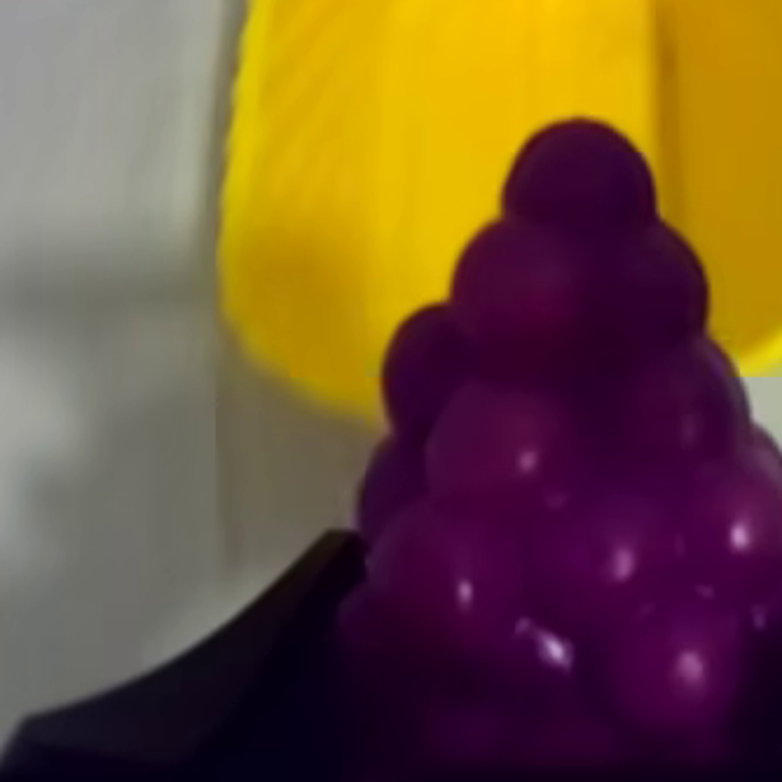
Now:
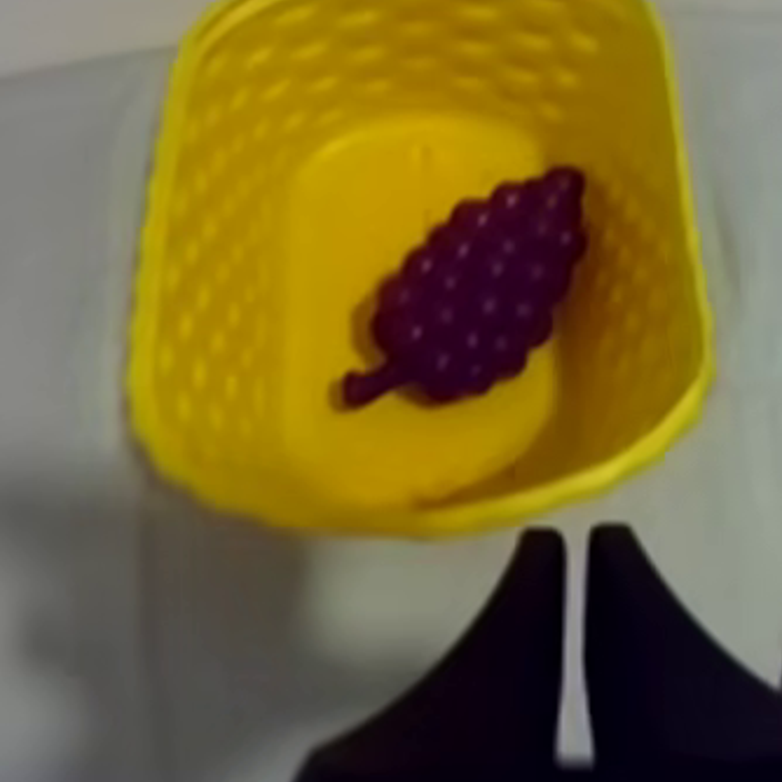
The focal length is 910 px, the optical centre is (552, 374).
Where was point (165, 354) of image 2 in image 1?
[258, 221]
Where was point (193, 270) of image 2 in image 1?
[284, 123]
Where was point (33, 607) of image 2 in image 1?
[101, 470]
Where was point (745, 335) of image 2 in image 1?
out of view
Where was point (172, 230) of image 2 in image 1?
[263, 83]
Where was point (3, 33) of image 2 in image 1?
out of view
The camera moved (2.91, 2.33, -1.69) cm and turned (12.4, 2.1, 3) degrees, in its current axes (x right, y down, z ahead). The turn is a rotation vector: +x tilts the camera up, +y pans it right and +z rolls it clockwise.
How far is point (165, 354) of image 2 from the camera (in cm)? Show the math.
Match in image 1: (258, 221)
Lens distortion: too large to triangulate
Depth by eye ≈ 29.2 cm
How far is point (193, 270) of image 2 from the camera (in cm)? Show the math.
Match in image 1: (284, 123)
Lens distortion: too large to triangulate
Depth by eye ≈ 32.7 cm
